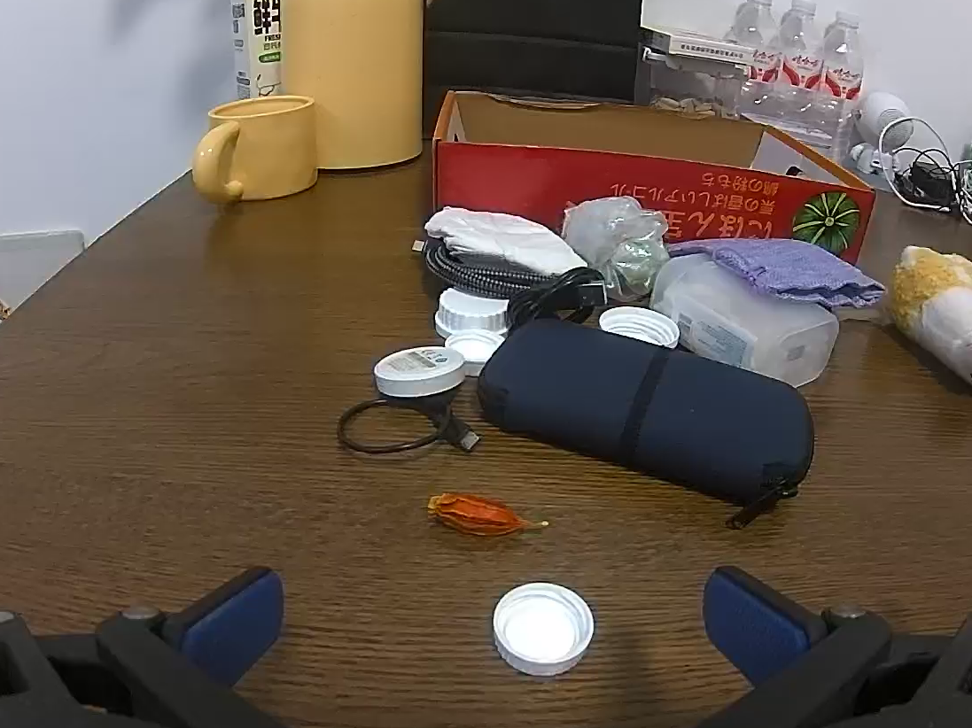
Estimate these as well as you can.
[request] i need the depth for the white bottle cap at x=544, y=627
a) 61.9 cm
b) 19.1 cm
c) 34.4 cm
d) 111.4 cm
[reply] b)
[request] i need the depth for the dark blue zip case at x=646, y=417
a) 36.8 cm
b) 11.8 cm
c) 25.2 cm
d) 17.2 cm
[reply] c)
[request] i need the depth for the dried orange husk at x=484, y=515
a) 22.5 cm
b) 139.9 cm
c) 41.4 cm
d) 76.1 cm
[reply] a)
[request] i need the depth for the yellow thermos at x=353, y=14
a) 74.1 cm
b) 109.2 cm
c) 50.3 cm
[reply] c)
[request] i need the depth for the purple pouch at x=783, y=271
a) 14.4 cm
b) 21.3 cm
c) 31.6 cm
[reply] c)
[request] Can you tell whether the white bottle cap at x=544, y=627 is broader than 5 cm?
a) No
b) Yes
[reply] a)
